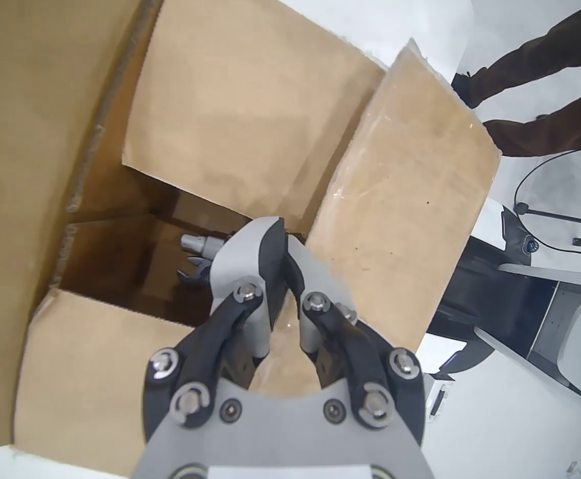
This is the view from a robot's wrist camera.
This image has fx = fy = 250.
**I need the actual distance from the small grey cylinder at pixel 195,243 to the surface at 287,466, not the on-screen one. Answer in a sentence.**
The distance is about 239 mm.

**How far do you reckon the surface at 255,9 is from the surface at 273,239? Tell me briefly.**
Roughly 125 mm.

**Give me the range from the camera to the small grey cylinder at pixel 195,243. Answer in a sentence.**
I'd estimate 260 mm.

